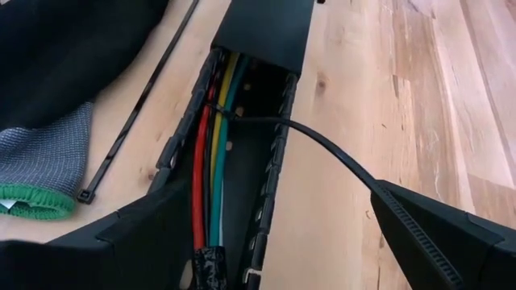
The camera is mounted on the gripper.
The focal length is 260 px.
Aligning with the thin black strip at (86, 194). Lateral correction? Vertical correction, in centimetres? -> 9.8 cm to the left, 1.2 cm down
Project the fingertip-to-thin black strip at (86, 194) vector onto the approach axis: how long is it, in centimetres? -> 1.8 cm
